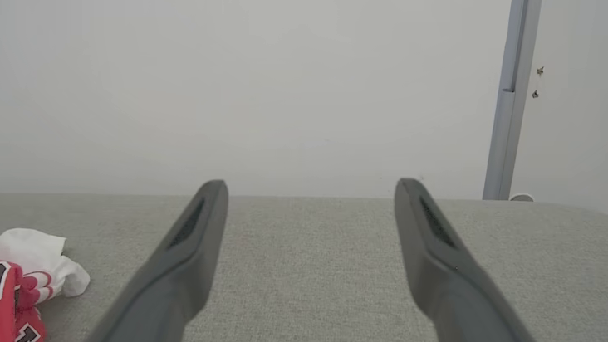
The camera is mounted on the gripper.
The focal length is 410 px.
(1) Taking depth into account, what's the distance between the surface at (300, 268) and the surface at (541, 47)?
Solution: 520 mm
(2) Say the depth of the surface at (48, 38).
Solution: 608 mm
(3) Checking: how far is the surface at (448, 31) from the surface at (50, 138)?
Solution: 658 mm
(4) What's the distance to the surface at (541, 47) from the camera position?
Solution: 623 mm
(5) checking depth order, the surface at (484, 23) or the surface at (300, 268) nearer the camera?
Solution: the surface at (300, 268)
